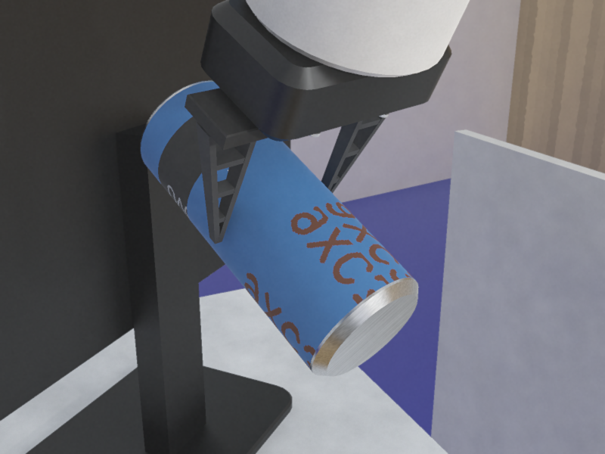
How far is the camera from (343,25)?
200mm

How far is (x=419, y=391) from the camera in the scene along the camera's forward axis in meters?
2.102

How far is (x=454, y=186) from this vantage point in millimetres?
1013

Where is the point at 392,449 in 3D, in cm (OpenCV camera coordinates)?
(7.7, 19.1, 60.9)

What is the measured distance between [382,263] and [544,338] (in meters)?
0.697

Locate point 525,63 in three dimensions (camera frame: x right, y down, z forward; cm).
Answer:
(130.9, -95.8, 416.6)

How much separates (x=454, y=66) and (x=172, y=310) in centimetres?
366.4

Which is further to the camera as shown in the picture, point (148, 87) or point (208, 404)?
point (208, 404)

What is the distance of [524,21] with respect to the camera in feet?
13.493

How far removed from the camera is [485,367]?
1.008m

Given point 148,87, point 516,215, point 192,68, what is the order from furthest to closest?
point 516,215 > point 192,68 > point 148,87

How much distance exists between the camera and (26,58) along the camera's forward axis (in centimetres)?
41.6

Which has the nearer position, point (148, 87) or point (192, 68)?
point (148, 87)

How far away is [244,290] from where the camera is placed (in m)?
0.907

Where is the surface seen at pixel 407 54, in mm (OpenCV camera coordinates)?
(31, -51, 209)

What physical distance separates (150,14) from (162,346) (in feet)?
0.811

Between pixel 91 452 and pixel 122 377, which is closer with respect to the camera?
pixel 91 452

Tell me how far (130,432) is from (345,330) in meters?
0.424

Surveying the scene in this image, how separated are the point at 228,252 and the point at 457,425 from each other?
0.907m

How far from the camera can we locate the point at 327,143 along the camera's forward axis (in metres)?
3.597

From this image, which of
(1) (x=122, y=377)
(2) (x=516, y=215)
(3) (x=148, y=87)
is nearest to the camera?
(3) (x=148, y=87)

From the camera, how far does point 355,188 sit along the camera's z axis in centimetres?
379.4

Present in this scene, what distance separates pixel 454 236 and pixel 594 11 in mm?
3230
